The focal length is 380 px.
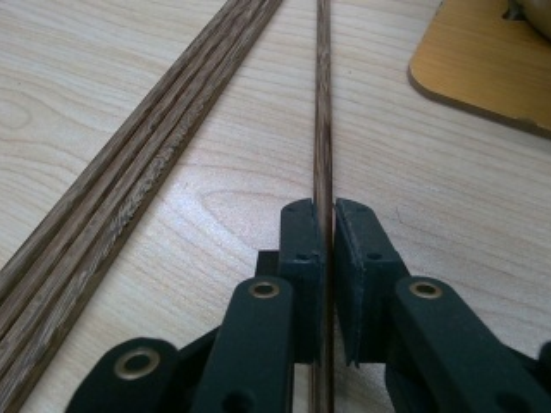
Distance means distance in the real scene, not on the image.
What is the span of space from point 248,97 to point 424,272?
0.291 feet

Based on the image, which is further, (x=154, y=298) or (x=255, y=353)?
(x=154, y=298)

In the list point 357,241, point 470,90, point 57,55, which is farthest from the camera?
point 57,55

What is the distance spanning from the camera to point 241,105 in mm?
141

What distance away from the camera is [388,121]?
131mm

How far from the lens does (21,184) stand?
0.14m

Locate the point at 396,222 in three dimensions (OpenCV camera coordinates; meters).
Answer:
(0.038, 0.005, 0.115)

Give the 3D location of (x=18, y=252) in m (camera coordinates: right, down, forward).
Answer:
(-0.081, 0.014, 0.121)

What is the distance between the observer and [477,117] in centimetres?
12.7

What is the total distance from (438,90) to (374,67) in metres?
0.03

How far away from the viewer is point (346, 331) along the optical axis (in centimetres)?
8.0

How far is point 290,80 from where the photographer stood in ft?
0.47

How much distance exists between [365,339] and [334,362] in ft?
0.04

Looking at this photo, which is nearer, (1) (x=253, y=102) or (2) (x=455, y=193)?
(2) (x=455, y=193)

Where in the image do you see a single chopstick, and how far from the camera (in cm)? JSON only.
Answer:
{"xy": [322, 129], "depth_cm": 13.0}

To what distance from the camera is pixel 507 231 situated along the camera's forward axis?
109 millimetres

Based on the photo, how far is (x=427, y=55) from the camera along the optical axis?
137 mm

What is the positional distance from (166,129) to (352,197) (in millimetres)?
70
